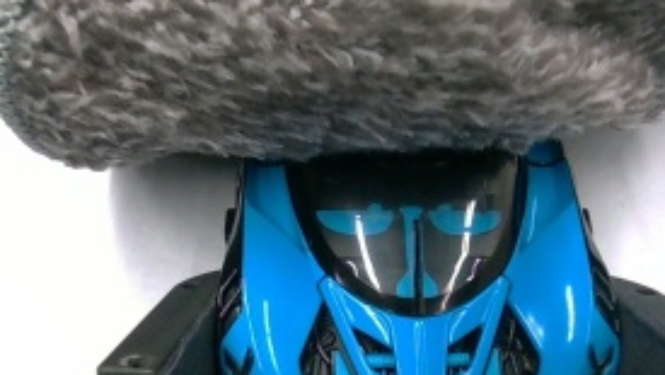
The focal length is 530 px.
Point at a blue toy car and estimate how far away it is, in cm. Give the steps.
Position in the image: (419, 349)
Opposite edges: (218, 355), (618, 330)
Span in the image = sqrt((618 - 218)**2 + (355 - 330)**2) = 401 px
Physical span ~ 6.0 cm
Distance = focal length * physical span / span in the image = 530 * 6.0 / 401 = 7.9 cm
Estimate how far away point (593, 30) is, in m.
0.076
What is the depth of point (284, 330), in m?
0.076
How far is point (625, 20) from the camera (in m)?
0.075
